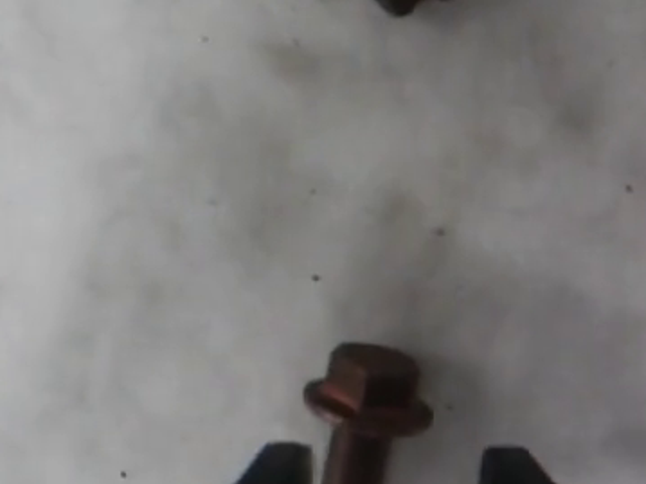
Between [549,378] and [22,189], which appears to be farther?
[22,189]

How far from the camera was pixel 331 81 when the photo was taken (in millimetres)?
143

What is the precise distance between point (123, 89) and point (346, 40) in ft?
0.13

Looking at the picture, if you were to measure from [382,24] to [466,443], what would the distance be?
0.07m

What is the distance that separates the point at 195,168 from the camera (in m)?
0.15

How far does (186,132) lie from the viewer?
0.490ft

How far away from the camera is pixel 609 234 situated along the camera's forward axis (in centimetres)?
13.3

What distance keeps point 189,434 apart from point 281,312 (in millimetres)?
27

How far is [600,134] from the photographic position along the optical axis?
13.3 cm

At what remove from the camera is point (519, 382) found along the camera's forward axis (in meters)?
0.14

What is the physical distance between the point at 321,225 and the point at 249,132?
0.063 feet

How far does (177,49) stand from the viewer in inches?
5.87

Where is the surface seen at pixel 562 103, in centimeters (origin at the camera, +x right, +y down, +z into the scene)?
(3.7, -2.1, 13.4)

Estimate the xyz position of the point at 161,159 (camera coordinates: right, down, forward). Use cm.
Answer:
(-2.7, -1.4, 15.1)

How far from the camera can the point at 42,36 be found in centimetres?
15.5

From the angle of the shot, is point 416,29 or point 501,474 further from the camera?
point 416,29

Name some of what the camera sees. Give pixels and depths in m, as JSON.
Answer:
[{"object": "bolt", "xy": [358, 438], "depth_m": 0.135}, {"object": "desk", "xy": [81, 148], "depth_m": 0.154}]
